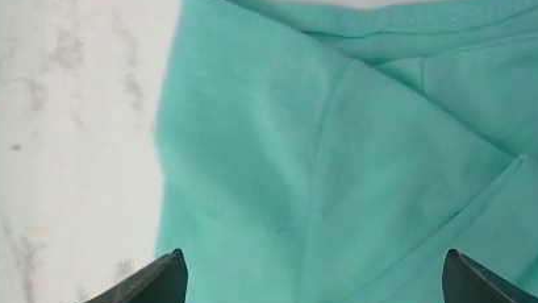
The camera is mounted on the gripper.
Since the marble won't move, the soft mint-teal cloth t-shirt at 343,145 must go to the left in the image to meet it.
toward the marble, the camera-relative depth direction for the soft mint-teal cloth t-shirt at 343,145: farther
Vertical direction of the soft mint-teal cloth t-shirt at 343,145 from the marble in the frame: down
